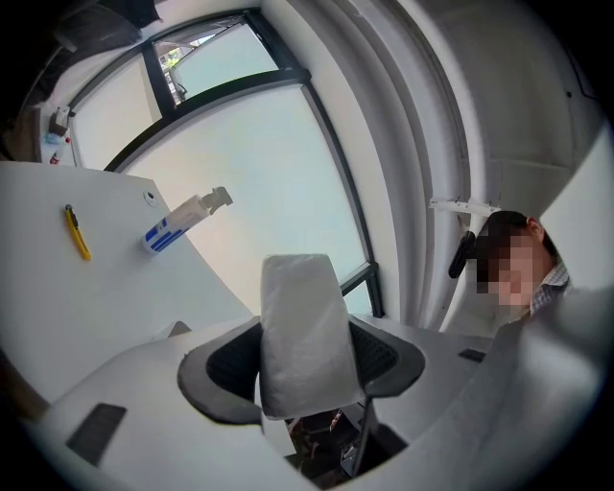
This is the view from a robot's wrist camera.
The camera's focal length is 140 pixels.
The point at (284, 220) — depth?
0.928 m
The packet located at (302, 331) from the point at (203, 305), distance?
0.427 m
what is distance of the point at (367, 201) to the camera
0.980 m
